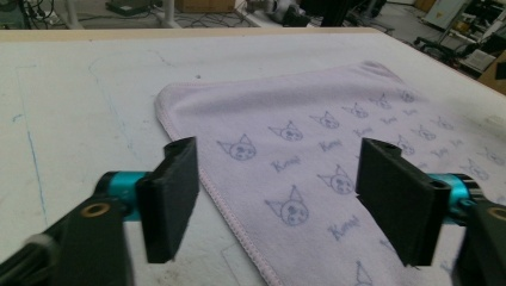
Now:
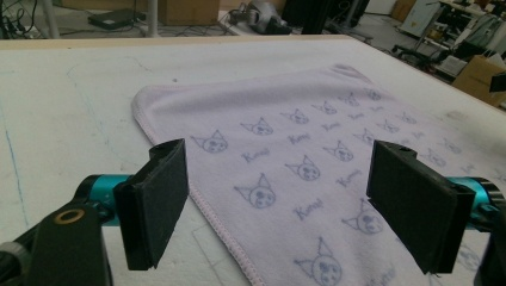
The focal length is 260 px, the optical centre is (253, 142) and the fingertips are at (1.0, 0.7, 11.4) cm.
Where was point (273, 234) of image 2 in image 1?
[308, 256]
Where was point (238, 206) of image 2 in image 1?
[269, 223]
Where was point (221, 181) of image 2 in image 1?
[250, 193]
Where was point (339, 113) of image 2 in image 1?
[371, 117]
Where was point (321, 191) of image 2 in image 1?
[357, 206]
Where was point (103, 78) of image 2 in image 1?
[125, 73]
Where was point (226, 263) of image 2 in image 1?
out of view
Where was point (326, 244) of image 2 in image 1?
[365, 270]
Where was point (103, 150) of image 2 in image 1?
[126, 155]
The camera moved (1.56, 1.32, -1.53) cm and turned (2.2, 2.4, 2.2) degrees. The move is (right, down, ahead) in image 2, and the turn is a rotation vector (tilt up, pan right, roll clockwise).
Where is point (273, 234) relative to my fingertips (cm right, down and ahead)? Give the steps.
In image 1: (308, 256)
Lens distortion: small
With the camera's turn undone = (308, 256) rotated by (-2.2, -2.4, -2.2) degrees = (302, 265)
Shift in y = 265 - 234 = 31 px
Pixels from centre = 265 - 142 = 123 px
Depth = (focal length * move down - pixels from centre * move ahead) / shift = (260 * 1.32 - 123 * (-1.53)) / 31 = (343.2 - (-188.19)) / 31 = 531.39 / 31 = 17.1 cm
Right of the camera = (x - centre x) * depth / focal length = (273 - 253) * 17.1 / 260 = 1.3 cm
Down from the camera = (y - centre y) * depth / focal length = (234 - 142) * 17.1 / 260 = 6.1 cm
From the fingertips = (right, down, depth) - fingertips = (1.3, 6.1, 17.1) - (1.0, 0.7, 11.4) = (0.3, 5.4, 5.7) cm
Is that point where the fingertips would close? no
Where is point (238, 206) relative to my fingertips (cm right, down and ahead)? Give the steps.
In image 1: (269, 223)
Lens distortion: small
With the camera's turn undone = (269, 223) rotated by (-2.2, -2.4, -2.2) degrees = (262, 233)
Shift in y = 233 - 206 = 27 px
Pixels from centre = 233 - 142 = 91 px
Depth = (focal length * move down - pixels from centre * move ahead) / shift = (260 * 1.32 - 91 * (-1.53)) / 27 = (343.2 - (-139.23)) / 27 = 482.43 / 27 = 17.9 cm
Right of the camera = (x - centre x) * depth / focal length = (238 - 253) * 17.9 / 260 = -1.0 cm
Down from the camera = (y - centre y) * depth / focal length = (206 - 142) * 17.9 / 260 = 4.4 cm
From the fingertips = (right, down, depth) - fingertips = (-1.0, 4.4, 17.9) - (1.0, 0.7, 11.4) = (-2.0, 3.7, 6.5) cm
Is that point where the fingertips would close? no
